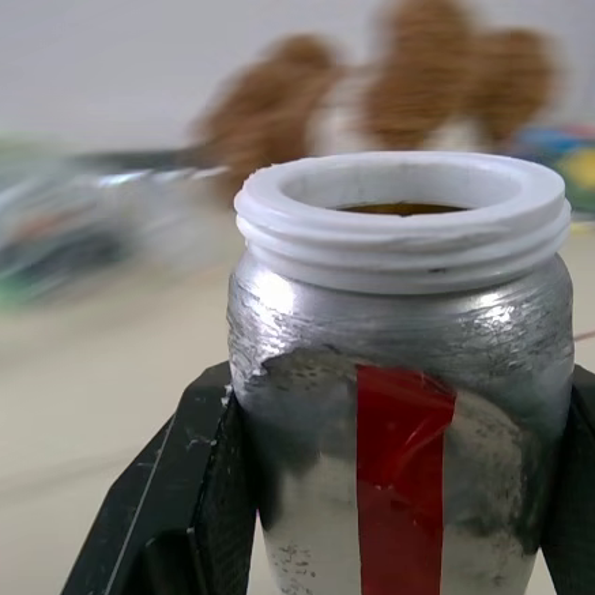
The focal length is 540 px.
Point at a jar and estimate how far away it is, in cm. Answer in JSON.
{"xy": [402, 409], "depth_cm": 6.2}
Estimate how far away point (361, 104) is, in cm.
36.1
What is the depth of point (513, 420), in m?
0.065
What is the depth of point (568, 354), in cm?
6.9
